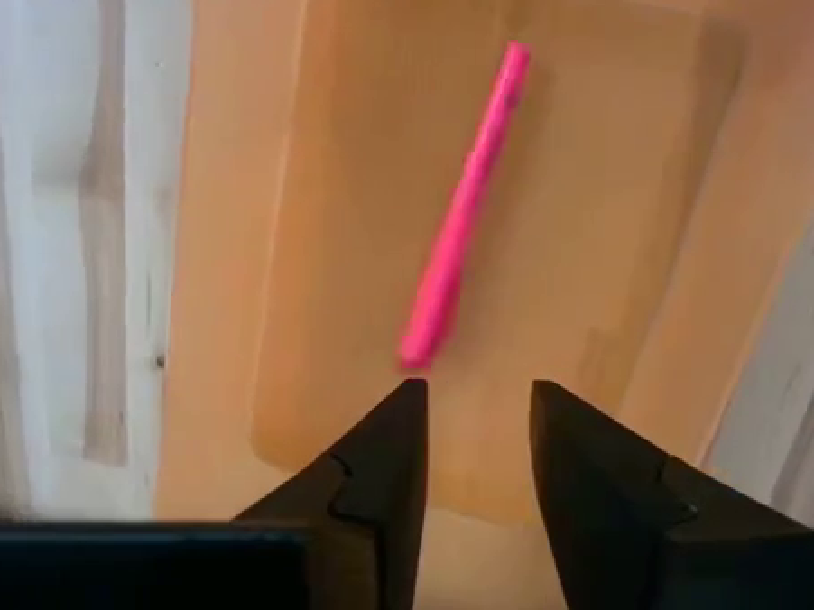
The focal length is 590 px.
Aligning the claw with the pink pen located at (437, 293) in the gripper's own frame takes 1.0 centimetres left and 2.5 centimetres down.
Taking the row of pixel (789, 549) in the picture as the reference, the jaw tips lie above it.
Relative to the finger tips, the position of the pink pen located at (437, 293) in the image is higher.
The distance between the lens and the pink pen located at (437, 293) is 25.2 centimetres.
